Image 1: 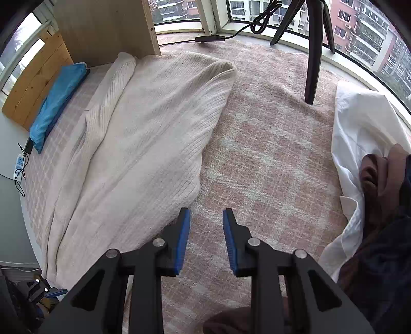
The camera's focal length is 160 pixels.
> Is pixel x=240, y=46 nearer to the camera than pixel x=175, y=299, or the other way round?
pixel x=175, y=299
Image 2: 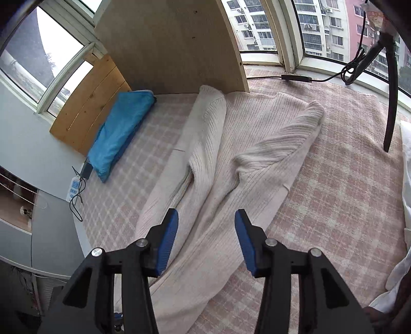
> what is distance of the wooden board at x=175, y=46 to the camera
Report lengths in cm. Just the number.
27.3
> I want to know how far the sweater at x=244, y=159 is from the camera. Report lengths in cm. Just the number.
22.5
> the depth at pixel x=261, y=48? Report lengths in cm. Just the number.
30.4
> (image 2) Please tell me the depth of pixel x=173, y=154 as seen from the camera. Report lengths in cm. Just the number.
31.7
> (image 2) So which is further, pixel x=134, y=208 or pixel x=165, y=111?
pixel x=165, y=111
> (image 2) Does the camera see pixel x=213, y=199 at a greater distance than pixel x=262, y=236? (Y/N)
Y
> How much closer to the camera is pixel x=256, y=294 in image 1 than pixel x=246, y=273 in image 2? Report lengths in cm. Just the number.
12.3
